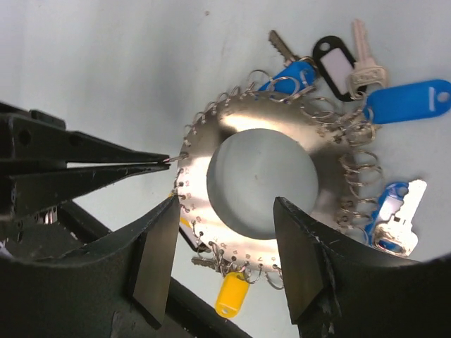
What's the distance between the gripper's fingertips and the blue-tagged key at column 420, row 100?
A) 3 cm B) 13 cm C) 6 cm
B) 13 cm
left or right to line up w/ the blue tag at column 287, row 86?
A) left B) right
B) right
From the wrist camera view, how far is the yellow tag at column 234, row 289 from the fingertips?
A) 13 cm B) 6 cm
A) 13 cm
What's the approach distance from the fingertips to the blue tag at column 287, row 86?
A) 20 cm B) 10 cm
B) 10 cm
